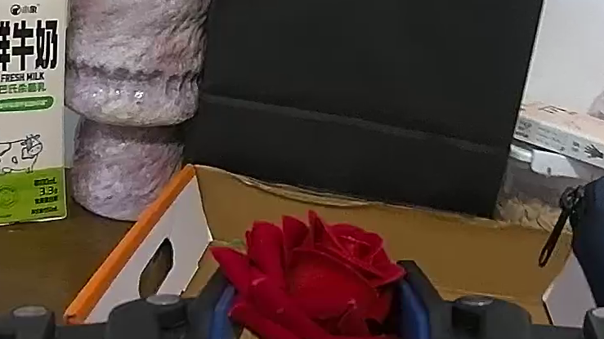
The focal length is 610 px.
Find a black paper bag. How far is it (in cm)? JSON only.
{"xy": [376, 8], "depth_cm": 45.8}
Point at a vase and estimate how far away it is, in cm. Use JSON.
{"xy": [136, 42], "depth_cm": 45.3}
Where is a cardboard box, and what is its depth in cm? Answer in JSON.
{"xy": [467, 256], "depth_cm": 47.6}
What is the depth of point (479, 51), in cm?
45.7
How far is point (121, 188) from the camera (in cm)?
50.2
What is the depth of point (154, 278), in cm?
37.6
